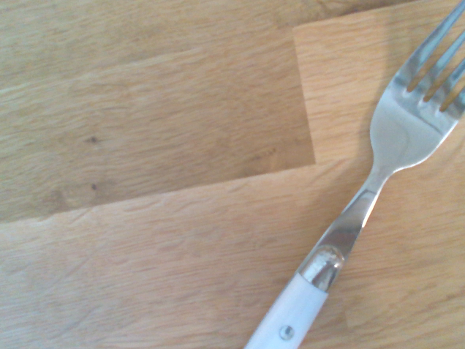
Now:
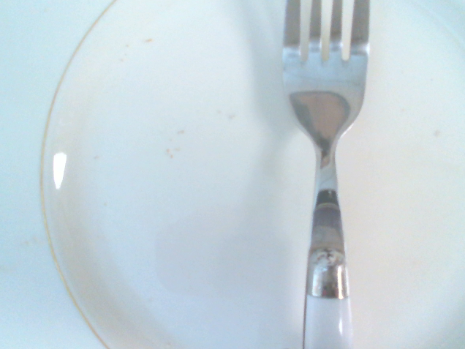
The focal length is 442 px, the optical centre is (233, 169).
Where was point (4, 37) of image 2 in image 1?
out of view
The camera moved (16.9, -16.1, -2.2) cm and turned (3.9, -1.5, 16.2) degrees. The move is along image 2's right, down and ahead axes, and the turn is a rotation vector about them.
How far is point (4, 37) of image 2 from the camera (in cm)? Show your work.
Match in image 1: out of view, so can't triangulate
Estimated depth ≈ 17.4 cm
